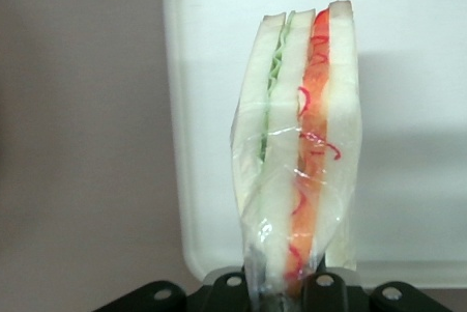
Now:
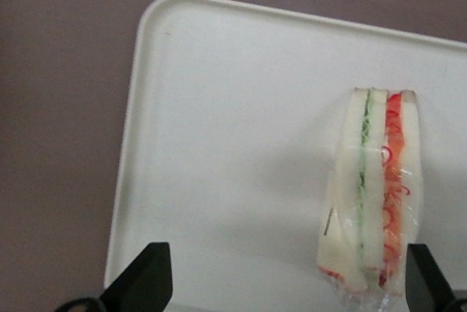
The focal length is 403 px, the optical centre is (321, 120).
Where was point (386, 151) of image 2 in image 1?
moved
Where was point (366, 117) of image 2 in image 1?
moved
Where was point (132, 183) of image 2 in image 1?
[191, 155]
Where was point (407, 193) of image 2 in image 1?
moved
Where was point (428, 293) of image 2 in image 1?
on the gripper
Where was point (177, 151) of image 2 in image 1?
[228, 115]
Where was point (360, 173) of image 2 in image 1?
moved
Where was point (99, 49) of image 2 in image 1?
[133, 34]
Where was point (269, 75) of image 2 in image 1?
hidden
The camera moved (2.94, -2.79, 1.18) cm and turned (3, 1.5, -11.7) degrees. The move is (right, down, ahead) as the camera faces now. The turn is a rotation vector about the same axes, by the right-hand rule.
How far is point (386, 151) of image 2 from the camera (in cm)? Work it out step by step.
Same point in image 1: it moved, so can't triangulate
Estimated depth ≈ 24.4 cm
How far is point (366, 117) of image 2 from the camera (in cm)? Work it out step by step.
Same point in image 1: it moved, so can't triangulate
Estimated depth ≈ 26.5 cm
